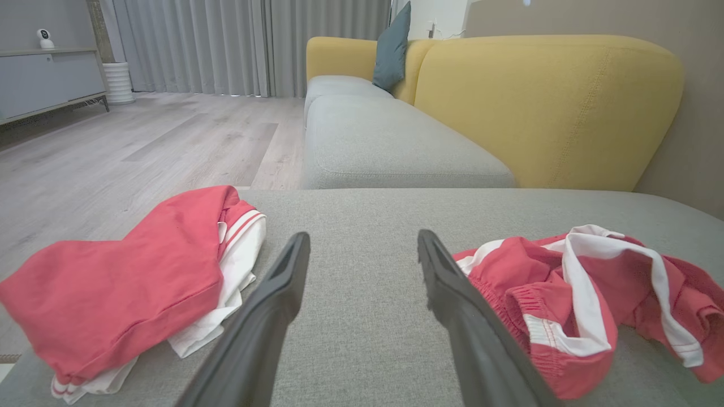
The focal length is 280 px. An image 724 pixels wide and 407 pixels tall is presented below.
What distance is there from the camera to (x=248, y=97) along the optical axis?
328.4 centimetres

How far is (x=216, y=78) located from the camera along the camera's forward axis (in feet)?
10.67

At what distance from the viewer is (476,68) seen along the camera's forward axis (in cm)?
100.2

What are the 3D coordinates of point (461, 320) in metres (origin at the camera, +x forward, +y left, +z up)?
(0.070, -0.025, -0.027)

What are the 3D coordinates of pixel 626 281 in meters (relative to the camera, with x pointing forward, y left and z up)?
(0.234, -0.233, -0.057)

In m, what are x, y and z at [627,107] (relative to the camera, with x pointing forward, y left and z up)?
(0.597, -0.601, 0.247)

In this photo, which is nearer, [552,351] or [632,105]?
[552,351]

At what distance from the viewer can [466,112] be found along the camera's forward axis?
1.05 metres

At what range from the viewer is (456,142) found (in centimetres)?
85.7

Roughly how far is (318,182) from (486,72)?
73.7cm

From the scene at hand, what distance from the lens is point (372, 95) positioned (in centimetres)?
160.3

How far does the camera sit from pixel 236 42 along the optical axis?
311.0 cm

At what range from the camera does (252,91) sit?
11.137 ft

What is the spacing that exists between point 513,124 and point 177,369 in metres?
0.93

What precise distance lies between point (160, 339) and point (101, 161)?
5.835ft

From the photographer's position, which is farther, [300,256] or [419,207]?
[419,207]

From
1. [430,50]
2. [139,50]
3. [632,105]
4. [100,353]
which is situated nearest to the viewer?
[100,353]

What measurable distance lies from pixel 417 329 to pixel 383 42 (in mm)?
2125

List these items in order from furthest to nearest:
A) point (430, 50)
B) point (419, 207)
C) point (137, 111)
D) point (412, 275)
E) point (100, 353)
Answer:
point (137, 111)
point (430, 50)
point (419, 207)
point (412, 275)
point (100, 353)

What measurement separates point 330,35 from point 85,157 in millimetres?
2829

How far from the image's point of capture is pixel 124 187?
1.20 m

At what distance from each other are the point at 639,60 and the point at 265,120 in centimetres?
234.4

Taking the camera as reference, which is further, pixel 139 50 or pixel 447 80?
pixel 139 50
